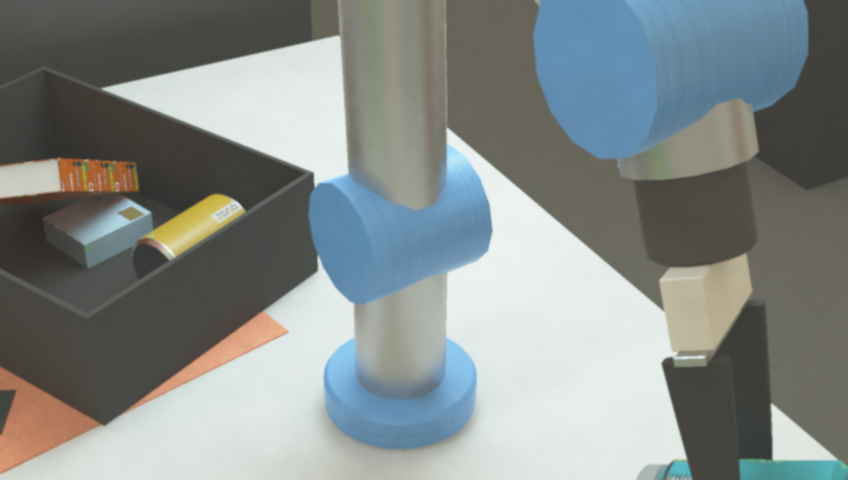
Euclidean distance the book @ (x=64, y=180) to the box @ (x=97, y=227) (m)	0.132
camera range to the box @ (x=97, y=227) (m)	1.382
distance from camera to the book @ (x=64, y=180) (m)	1.258
